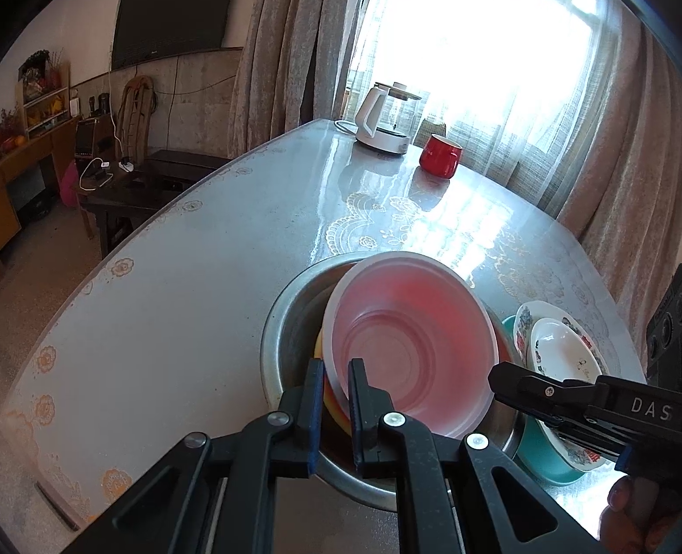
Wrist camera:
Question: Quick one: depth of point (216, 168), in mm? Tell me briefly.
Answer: 1108mm, roughly.

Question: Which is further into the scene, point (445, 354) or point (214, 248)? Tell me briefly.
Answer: Point (214, 248).

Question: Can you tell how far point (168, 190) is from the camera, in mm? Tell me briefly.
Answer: Depth: 904mm.

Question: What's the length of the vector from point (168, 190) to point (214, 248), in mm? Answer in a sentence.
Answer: That's roughly 939mm.

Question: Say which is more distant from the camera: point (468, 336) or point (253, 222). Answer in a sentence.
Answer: Point (253, 222) is deeper.

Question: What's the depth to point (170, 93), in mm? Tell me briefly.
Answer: Depth: 1016mm.

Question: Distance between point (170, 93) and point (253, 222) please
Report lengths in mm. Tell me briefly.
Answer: roughly 1484mm

